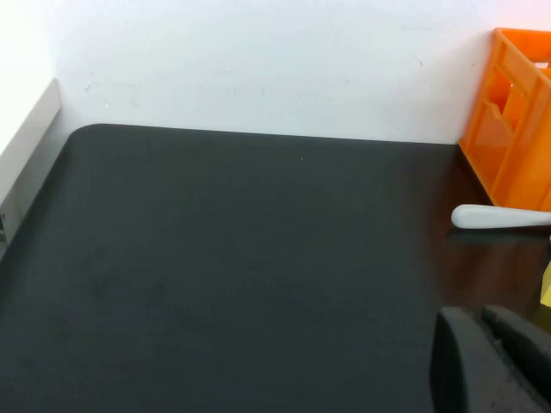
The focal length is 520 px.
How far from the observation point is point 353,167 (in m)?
0.569

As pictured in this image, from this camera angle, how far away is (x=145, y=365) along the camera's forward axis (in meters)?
0.357

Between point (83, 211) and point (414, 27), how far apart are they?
0.384 meters

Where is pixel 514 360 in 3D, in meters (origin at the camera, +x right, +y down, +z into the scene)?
(0.041, 0.025, 0.088)

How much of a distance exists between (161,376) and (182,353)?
0.87 inches

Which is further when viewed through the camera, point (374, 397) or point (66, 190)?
point (66, 190)

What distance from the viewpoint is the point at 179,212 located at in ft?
1.592

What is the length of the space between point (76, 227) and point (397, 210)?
0.302 metres

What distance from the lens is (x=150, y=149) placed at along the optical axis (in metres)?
0.565

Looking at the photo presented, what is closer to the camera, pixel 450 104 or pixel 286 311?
pixel 286 311

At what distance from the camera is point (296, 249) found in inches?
18.08

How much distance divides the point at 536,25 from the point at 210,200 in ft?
1.281

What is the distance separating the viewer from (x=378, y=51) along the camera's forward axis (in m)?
0.568

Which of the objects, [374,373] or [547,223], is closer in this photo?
[374,373]

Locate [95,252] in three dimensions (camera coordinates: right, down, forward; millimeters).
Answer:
(-147, 33, 437)

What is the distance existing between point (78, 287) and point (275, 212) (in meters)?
0.189

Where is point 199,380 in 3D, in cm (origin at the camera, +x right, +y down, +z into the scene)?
(-4.9, 11.3, 35.1)

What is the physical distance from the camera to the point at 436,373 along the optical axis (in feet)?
0.365

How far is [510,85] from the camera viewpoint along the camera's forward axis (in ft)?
1.816

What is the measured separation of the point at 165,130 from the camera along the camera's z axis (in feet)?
1.962

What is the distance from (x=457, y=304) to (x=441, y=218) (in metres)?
0.112
